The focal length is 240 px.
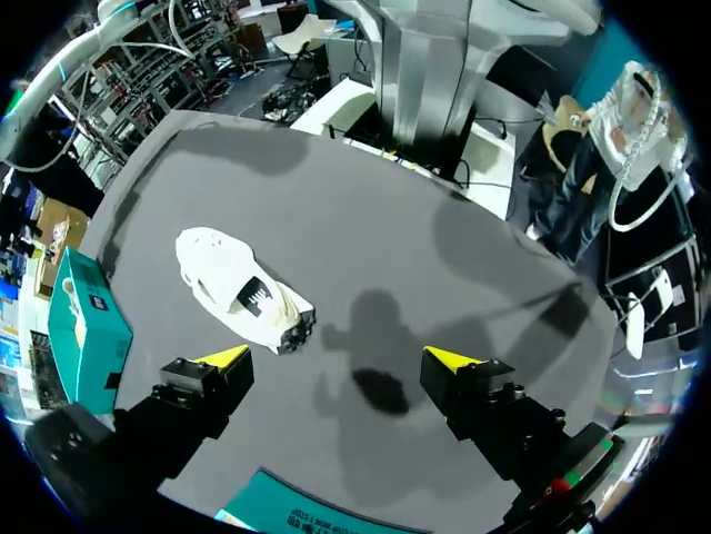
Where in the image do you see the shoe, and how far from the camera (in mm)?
[239, 289], 278 mm

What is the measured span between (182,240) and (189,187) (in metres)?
0.20

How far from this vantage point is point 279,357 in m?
0.33

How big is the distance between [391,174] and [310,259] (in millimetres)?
221

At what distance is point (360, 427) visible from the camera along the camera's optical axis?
0.29m

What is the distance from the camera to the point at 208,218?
415 mm

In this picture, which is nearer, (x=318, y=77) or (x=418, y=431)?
(x=418, y=431)

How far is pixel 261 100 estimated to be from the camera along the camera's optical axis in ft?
5.34

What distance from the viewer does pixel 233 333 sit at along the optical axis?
0.35 m

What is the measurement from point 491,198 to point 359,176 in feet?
1.65

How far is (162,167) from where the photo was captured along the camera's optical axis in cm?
48.6

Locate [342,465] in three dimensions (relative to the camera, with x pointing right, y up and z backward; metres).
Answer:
(-0.008, -0.316, -0.274)

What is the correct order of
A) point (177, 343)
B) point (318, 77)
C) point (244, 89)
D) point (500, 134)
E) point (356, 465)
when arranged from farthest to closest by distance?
point (244, 89), point (318, 77), point (500, 134), point (177, 343), point (356, 465)

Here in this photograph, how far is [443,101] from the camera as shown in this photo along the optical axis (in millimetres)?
509

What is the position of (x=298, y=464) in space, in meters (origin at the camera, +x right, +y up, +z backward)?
(-0.081, -0.323, -0.276)

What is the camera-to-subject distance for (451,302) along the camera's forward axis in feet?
1.13

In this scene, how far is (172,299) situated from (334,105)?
2.912ft
